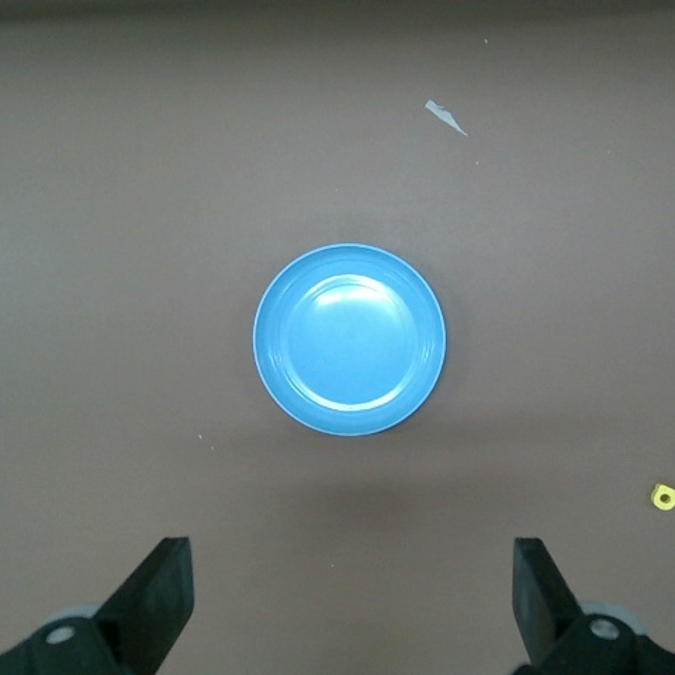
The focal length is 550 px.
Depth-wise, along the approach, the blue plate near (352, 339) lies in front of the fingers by 42 centimeters.
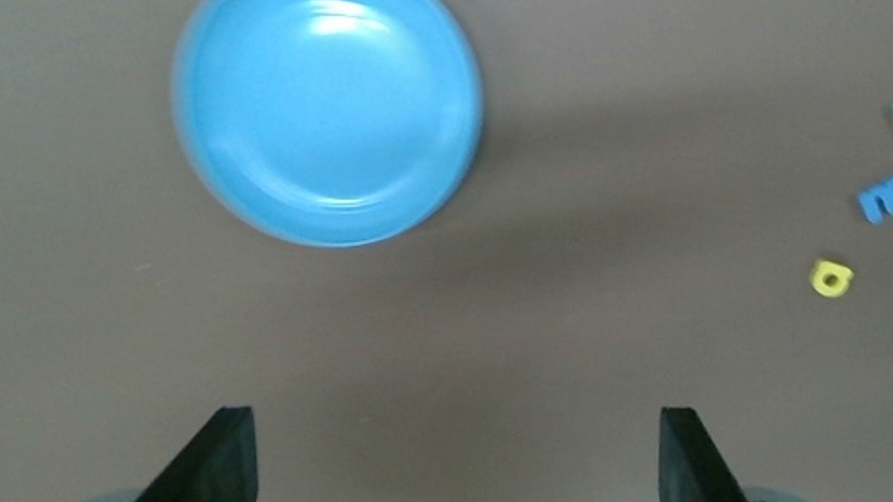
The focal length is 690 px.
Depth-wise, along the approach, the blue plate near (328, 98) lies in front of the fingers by 31 centimeters.
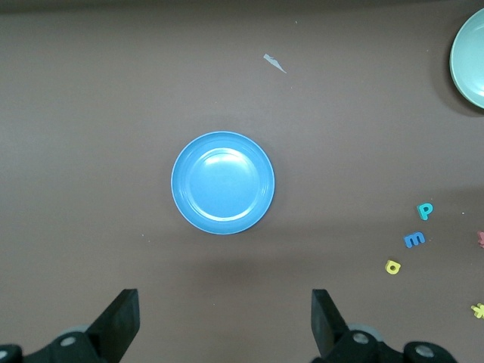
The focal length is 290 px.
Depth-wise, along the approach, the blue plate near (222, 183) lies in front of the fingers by 42 centimeters.
